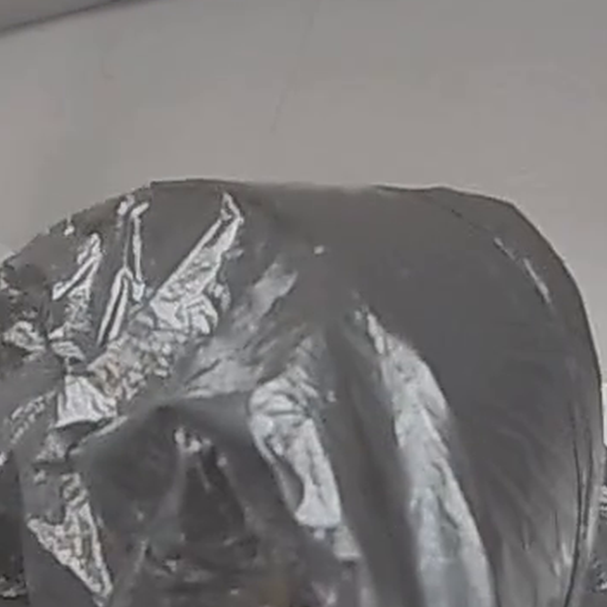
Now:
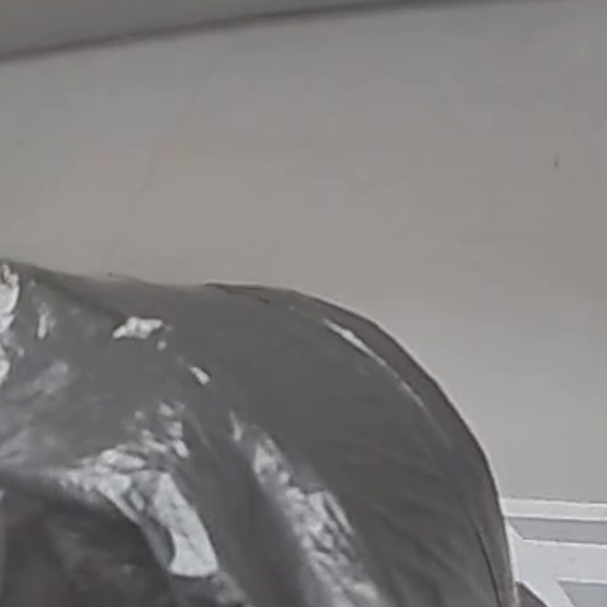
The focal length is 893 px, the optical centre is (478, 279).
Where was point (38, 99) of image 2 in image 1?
[149, 46]
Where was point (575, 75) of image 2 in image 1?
out of view
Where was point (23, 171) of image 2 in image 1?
[149, 121]
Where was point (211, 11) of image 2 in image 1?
out of view
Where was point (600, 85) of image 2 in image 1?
out of view
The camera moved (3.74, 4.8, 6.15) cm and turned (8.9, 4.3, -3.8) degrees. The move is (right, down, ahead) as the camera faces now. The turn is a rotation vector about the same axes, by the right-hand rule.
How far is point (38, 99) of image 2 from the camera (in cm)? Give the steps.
Same point in image 1: (149, 46)
Lens distortion: too large to triangulate
Depth ≈ 80.6 cm
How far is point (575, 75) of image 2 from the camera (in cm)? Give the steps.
Same point in image 1: out of view, so can't triangulate
Depth ≈ 64.0 cm
